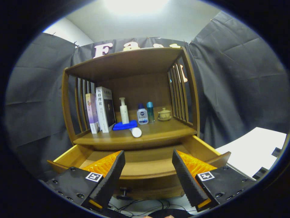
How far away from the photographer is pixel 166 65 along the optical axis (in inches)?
20.51

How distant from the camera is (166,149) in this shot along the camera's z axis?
1.464 feet

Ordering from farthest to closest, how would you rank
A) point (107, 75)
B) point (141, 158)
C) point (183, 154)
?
point (107, 75) → point (141, 158) → point (183, 154)

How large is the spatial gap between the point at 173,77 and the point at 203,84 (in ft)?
1.998

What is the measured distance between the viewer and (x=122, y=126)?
0.508 m

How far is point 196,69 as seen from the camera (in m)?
0.986

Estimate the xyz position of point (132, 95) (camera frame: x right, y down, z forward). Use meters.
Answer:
(-0.088, -0.108, 0.666)

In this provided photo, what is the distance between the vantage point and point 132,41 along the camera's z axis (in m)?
1.088

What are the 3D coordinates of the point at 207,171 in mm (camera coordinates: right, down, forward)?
(64, 73, 67)

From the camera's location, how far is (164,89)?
664 mm

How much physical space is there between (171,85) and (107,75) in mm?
422

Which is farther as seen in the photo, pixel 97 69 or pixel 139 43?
pixel 139 43

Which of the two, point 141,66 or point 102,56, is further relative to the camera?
point 141,66

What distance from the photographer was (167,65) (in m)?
0.527

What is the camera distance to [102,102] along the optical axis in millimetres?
471

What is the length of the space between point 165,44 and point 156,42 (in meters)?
0.133

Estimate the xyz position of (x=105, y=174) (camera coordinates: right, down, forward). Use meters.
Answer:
(-0.041, 0.074, 0.072)

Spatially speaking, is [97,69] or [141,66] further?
[141,66]

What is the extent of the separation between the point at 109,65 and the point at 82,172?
0.498 metres

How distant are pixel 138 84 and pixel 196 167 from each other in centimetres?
65.1

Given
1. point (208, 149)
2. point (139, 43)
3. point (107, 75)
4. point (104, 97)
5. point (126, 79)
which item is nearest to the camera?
point (208, 149)

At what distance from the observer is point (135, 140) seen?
13.46 inches

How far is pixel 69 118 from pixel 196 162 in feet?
1.566
